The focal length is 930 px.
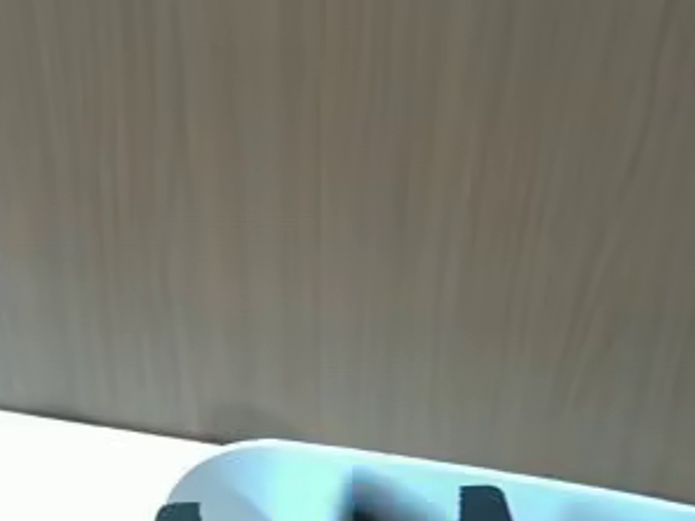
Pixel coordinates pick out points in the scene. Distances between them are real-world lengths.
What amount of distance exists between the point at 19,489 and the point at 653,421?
301 mm

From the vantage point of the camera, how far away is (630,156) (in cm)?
36.5

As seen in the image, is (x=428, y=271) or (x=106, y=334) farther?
(x=106, y=334)

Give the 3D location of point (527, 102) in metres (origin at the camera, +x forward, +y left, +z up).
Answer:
(0.362, -0.070, 0.062)

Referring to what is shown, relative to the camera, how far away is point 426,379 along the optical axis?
436 millimetres

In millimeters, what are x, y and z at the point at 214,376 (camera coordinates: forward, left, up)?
(458, 66, -57)

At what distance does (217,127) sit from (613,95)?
0.161m

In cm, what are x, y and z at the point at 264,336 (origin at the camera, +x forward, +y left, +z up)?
(44.1, 4.0, -3.6)

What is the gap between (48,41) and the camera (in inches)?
15.08

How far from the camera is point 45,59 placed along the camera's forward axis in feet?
1.272

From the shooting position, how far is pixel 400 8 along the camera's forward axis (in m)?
0.351

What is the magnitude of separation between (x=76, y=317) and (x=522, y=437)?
0.224m

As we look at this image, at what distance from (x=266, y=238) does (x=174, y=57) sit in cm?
8.9

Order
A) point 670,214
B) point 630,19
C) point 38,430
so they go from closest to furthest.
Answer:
point 630,19 → point 670,214 → point 38,430

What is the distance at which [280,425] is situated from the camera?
46.7cm

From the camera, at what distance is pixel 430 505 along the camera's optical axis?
298 mm

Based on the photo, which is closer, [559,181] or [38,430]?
[559,181]

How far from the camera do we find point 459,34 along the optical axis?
13.89 inches

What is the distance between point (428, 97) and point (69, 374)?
240 mm

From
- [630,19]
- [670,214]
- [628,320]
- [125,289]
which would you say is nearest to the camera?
[630,19]

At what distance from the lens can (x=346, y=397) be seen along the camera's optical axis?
0.450 metres

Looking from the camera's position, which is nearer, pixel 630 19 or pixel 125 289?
pixel 630 19

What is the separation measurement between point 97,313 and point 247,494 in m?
0.183
